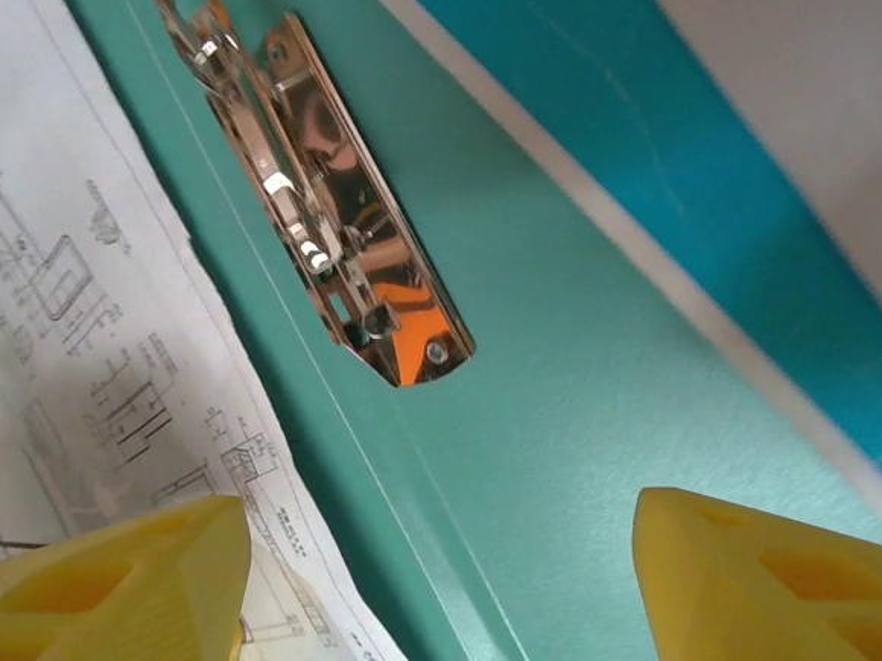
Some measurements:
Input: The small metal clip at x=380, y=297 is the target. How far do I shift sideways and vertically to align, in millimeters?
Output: left by 14, up by 4
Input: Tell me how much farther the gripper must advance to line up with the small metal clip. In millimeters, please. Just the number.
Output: 73
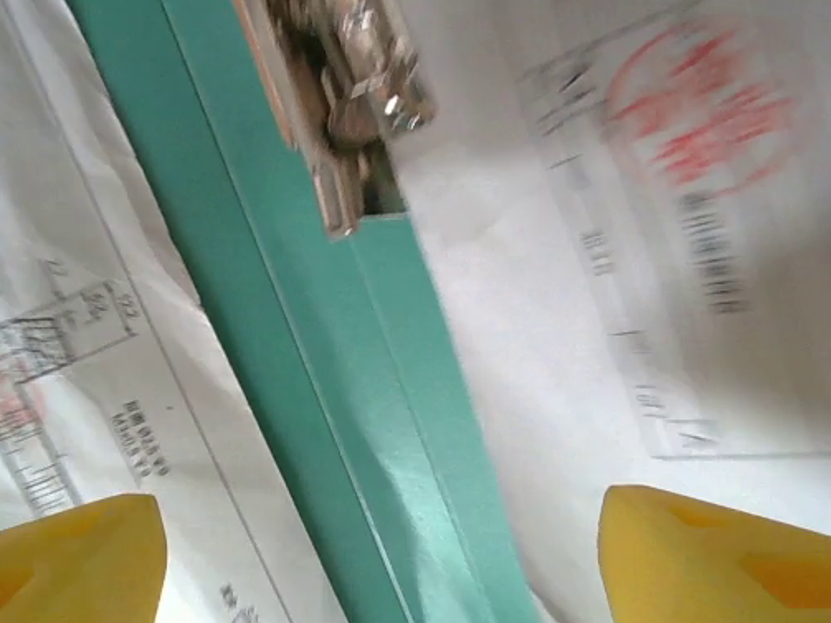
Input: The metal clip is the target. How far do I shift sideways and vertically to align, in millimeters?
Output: left by 10, up by 62
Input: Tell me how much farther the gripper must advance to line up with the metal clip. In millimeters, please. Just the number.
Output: 63
